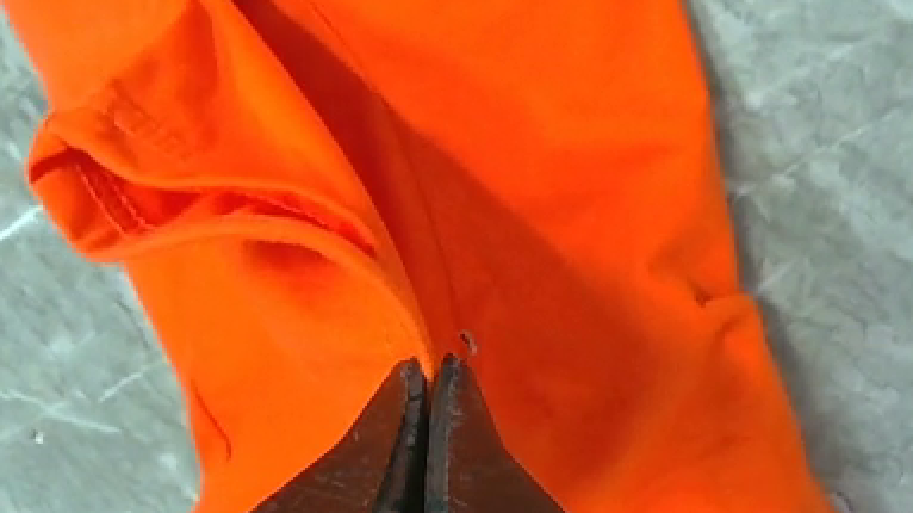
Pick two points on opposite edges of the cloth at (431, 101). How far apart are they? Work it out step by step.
Actual size ≈ 16.8 cm
Edge pixels: (56, 223), (686, 19)
Size in pixels = √((686 − 56)² + (223 − 19)²) = 662 px
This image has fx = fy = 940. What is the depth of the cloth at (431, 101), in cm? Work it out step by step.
Distance = focal length × actual size / size in pixels = 940 × 16.8 / 662 = 23.9 cm
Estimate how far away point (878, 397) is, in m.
0.223
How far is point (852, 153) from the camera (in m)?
0.215
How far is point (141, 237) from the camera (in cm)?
23.7
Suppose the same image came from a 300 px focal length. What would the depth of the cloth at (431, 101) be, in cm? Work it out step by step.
Distance = focal length × actual size / size in pixels = 300 × 16.8 / 662 = 7.6 cm
